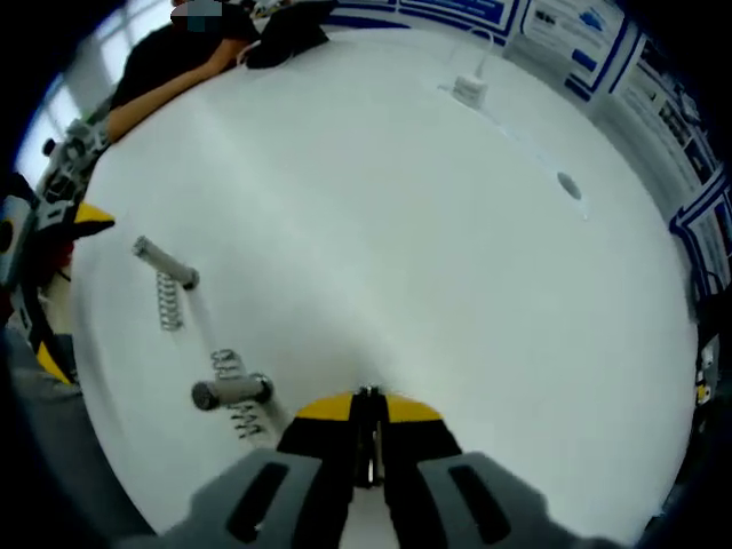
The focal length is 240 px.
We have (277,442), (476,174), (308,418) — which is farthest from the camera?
(476,174)

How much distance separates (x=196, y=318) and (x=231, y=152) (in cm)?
15.9

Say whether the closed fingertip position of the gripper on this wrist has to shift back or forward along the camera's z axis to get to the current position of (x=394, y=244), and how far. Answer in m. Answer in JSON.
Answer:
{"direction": "forward", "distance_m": 0.025}

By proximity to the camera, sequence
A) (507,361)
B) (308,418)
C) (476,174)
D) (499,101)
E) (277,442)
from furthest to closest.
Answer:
(499,101) > (476,174) > (507,361) > (277,442) > (308,418)

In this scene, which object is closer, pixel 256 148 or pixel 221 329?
pixel 221 329

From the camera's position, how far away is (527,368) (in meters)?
0.126

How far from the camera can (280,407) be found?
114mm

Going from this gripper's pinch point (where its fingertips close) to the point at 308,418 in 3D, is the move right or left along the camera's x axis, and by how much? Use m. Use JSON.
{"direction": "left", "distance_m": 0.027}

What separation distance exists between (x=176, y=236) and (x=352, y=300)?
15.6 centimetres

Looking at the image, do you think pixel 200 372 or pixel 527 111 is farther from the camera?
pixel 527 111

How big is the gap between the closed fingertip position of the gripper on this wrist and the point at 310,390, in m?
0.037

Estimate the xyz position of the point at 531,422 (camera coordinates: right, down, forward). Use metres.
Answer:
(0.108, 0.094, 0.113)

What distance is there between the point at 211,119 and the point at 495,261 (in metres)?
0.359

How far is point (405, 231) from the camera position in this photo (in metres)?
0.154

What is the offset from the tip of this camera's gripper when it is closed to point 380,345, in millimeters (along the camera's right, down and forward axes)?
(2, -27, 3)

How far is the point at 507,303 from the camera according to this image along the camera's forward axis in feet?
0.463

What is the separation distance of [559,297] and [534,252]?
0.042 metres

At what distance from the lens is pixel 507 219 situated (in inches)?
6.50

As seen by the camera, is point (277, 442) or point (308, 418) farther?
point (277, 442)

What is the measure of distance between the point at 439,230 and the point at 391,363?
3.63 inches

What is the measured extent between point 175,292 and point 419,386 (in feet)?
0.559

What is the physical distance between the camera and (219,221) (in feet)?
0.498

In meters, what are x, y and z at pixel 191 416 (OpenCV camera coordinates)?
(-0.115, 0.087, 0.104)

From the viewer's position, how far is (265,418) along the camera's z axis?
0.111m

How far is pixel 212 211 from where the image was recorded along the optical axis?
0.155 m

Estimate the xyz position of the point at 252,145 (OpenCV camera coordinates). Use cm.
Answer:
(-11.2, -13.0, 18.2)

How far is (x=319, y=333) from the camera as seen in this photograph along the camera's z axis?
0.130 meters
